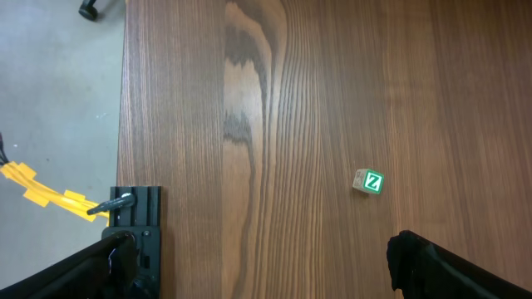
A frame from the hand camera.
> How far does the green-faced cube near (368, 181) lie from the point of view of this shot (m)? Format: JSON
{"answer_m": 0.398}
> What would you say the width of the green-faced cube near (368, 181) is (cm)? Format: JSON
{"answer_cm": 4.0}
